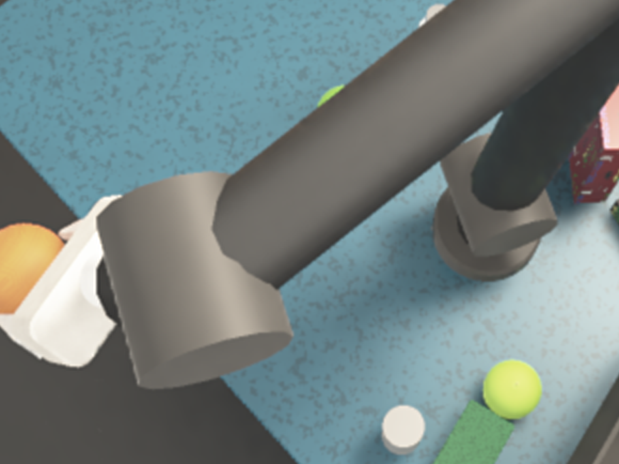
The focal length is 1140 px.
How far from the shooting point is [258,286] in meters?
0.677

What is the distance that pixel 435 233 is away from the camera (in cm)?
128.3

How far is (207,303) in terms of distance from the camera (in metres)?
0.657

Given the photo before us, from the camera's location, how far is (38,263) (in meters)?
0.962

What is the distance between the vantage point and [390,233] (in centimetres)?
131.8

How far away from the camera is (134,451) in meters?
1.878

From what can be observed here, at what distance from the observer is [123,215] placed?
68.3cm

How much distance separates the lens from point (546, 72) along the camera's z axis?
0.684m
